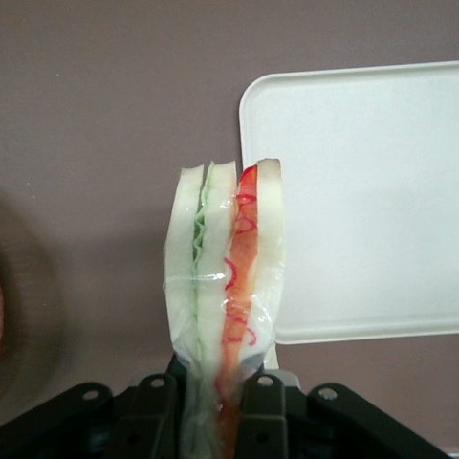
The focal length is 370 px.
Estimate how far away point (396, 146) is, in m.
0.359
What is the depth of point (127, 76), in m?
0.353
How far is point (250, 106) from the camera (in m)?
0.352
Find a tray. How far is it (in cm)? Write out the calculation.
Location: (418, 166)
Opposite edges: (395, 66), (414, 335)
Apparent size = sqrt((414 - 395)^2 + (335 - 66)^2) = 270 px
Real size ≈ 27.0 cm
Distance from the camera = focal length * real size / apparent size = 370 * 27.0 / 270 = 37.0 cm
